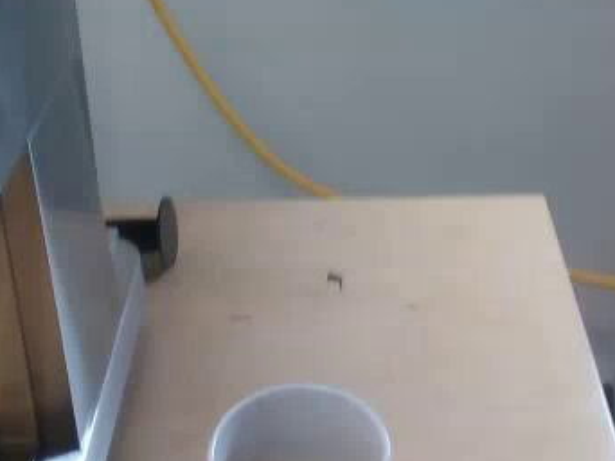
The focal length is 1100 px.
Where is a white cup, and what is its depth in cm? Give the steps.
Pixel: (301, 443)
Edge pixels: (211, 442), (391, 442)
Size in pixels = 391 − 211 = 180 px
True size ≈ 8.0 cm
Distance = focal length × true size ÷ size in pixels = 1100 × 8.0 ÷ 180 = 48.9 cm
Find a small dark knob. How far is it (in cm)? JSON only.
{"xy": [164, 235], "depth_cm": 76.0}
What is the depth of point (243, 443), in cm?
51.9
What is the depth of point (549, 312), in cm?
71.1
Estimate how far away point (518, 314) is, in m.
0.711
